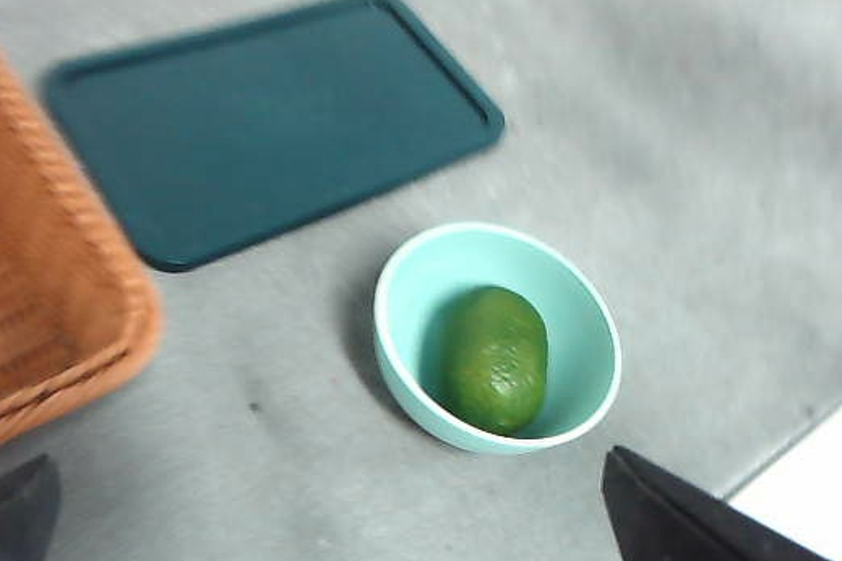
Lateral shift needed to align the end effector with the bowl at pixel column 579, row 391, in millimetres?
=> right 117 millimetres
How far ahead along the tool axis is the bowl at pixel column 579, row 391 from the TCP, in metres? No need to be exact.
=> 0.21 metres
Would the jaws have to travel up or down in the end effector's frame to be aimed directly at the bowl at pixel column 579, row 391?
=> down
